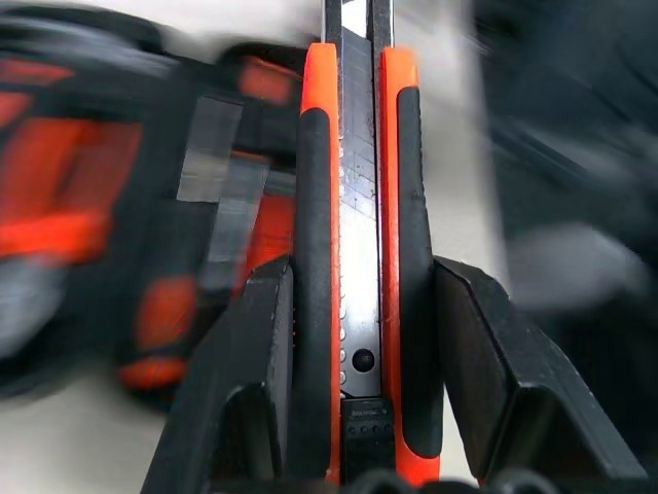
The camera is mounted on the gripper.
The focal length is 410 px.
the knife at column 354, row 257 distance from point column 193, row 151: 160 millimeters.
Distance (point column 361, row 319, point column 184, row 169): 160 millimeters.
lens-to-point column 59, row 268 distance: 177 millimeters.
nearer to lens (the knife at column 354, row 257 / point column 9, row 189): The knife at column 354, row 257.
